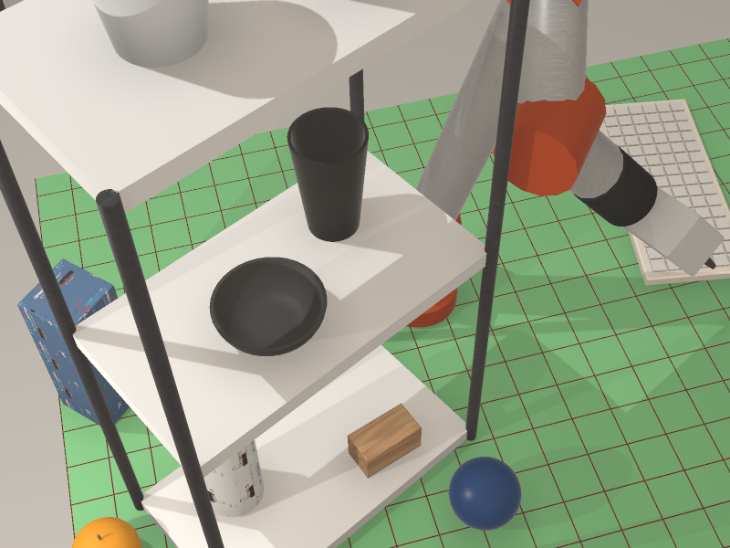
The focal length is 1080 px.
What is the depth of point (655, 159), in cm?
140.0
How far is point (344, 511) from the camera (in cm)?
110.4
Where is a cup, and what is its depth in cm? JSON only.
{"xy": [334, 180], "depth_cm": 85.9}
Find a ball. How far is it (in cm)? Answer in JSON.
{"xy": [484, 493], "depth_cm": 105.6}
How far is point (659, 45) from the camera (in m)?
2.549
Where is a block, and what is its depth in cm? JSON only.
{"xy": [384, 440], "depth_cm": 110.9}
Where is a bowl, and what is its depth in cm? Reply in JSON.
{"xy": [268, 306], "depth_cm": 88.5}
